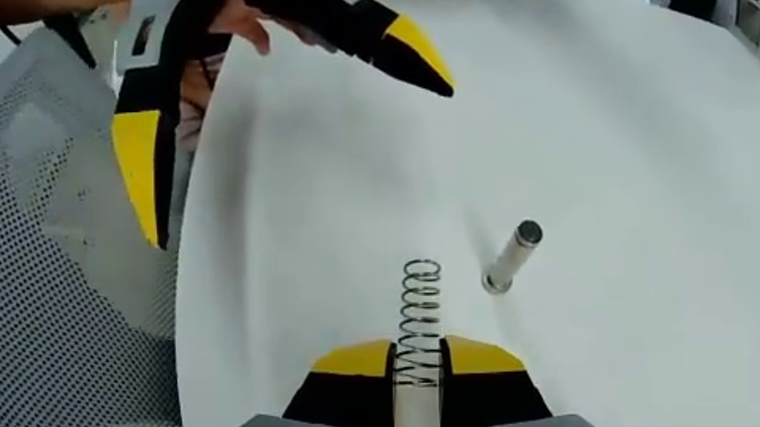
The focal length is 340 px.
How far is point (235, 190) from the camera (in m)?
0.210
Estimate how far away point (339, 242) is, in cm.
19.1
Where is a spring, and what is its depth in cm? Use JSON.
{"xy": [418, 271], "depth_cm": 18.2}
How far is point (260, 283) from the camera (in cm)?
17.4
